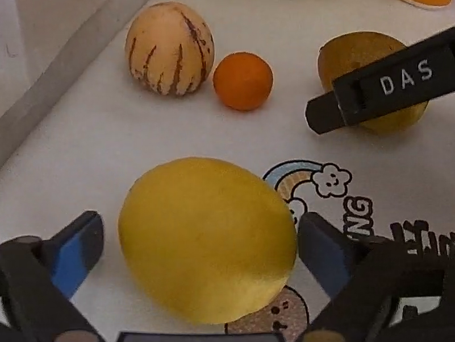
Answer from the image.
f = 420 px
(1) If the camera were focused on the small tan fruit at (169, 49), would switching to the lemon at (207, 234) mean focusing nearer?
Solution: yes
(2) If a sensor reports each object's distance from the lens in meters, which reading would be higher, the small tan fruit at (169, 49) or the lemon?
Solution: the small tan fruit
